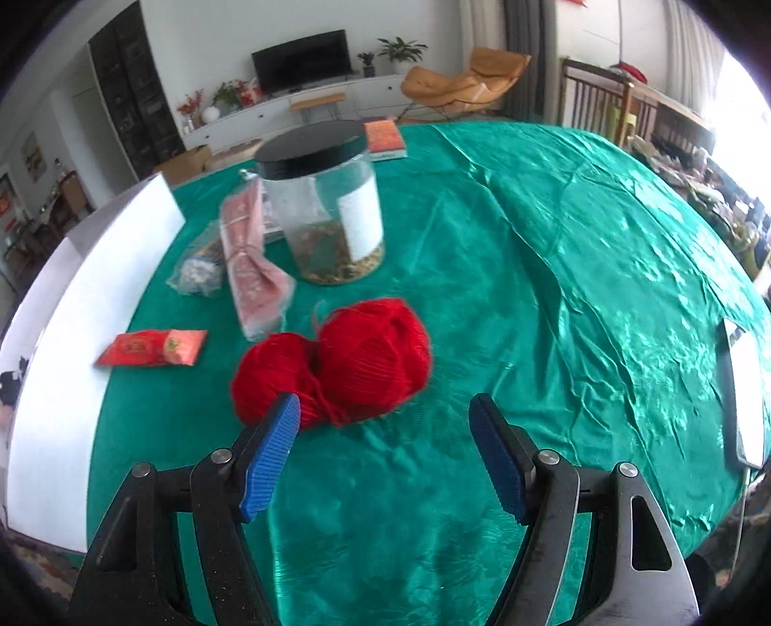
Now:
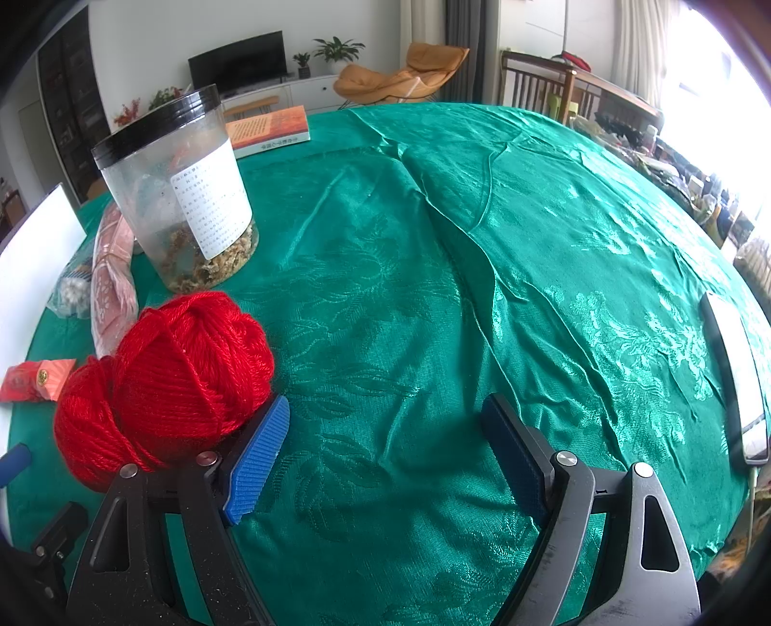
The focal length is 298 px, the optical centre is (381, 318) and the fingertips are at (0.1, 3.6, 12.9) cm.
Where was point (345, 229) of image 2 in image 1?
[455, 247]
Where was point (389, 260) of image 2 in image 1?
[489, 275]
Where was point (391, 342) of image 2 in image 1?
[494, 332]
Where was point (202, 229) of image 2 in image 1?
[353, 239]
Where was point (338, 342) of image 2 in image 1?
[459, 330]
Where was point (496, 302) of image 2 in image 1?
[561, 312]
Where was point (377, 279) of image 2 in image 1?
[482, 288]
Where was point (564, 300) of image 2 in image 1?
[607, 314]
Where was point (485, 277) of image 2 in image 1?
[555, 293]
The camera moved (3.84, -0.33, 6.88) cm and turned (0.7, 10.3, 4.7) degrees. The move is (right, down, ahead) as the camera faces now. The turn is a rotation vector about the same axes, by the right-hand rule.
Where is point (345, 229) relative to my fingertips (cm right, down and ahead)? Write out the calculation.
In image 1: (455, 247)
Lens distortion: too large to triangulate
Depth by eye ≈ 19.5 cm
Right of the camera ≈ -2.4 cm
Down from the camera ≈ -6.0 cm
From the fingertips = (right, down, depth) - fingertips = (-2.4, -6.0, 19.5) - (0.1, 3.6, 12.9) = (-2.5, -9.6, 6.6) cm
Would the fingertips close on that exact spot? no
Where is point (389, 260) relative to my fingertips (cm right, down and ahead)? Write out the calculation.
In image 1: (489, 275)
Lens distortion: too large to triangulate
Depth by eye ≈ 17.4 cm
Right of the camera = (x - centre x) × depth / focal length = (389 - 381) × 17.4 / 298 = 0.5 cm
Down from the camera = (y - centre y) × depth / focal length = (260 - 318) × 17.4 / 298 = -3.4 cm
From the fingertips = (right, down, depth) - fingertips = (0.5, -3.4, 17.4) - (0.1, 3.6, 12.9) = (0.4, -7.0, 4.5) cm
Would the fingertips close on that exact spot? no
